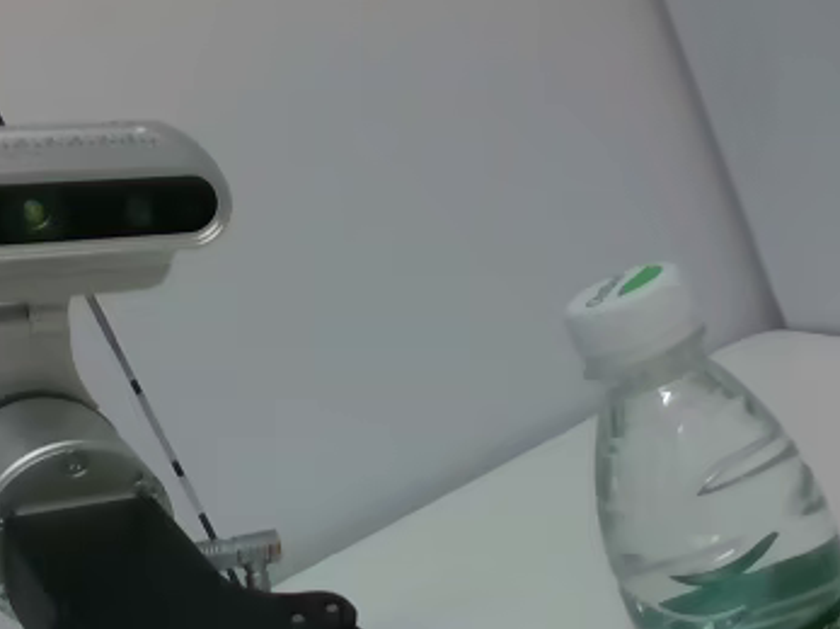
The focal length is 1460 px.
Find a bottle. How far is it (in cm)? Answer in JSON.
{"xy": [727, 557], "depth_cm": 37.6}
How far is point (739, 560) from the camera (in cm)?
37.6
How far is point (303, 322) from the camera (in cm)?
82.4
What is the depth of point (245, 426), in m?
0.830
